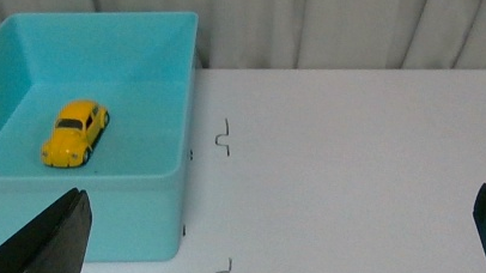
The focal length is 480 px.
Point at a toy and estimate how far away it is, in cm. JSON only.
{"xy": [81, 121], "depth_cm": 49.0}
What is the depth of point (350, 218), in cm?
44.5
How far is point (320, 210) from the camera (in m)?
0.452
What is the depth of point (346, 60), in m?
0.650
